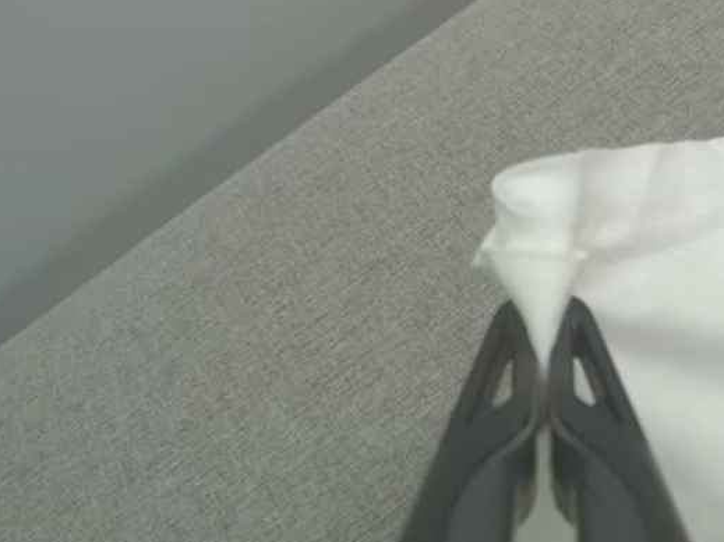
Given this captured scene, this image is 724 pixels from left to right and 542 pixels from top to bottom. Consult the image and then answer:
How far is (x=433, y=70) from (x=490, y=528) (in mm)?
231

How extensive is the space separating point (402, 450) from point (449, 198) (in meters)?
0.085

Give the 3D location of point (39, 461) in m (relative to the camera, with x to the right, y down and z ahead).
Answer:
(-0.105, 0.064, 0.253)

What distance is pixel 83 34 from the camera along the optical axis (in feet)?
1.366

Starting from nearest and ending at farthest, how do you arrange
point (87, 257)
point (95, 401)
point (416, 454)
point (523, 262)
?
point (523, 262) → point (416, 454) → point (95, 401) → point (87, 257)

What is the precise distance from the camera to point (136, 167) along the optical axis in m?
0.505

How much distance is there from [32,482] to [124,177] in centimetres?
29.4

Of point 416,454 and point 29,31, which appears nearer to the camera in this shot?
point 416,454

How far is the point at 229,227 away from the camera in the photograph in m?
0.271

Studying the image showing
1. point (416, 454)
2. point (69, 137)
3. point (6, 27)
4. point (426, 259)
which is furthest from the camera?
point (69, 137)

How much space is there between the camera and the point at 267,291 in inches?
9.69

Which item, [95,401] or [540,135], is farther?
[95,401]

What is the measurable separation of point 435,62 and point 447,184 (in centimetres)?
6.6

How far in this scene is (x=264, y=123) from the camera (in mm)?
516

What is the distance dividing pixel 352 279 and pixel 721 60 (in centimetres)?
14.9

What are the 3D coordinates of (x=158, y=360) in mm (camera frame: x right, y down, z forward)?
(-67, 30, 253)

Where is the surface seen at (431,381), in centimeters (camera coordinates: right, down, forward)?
(2.2, 3.3, 20.7)

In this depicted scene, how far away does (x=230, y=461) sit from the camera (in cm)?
22.3

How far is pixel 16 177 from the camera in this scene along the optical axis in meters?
0.476

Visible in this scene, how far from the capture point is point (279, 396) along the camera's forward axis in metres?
0.226

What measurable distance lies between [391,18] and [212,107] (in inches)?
5.36

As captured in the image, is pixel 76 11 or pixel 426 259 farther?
pixel 76 11

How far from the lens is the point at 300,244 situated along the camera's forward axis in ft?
0.821
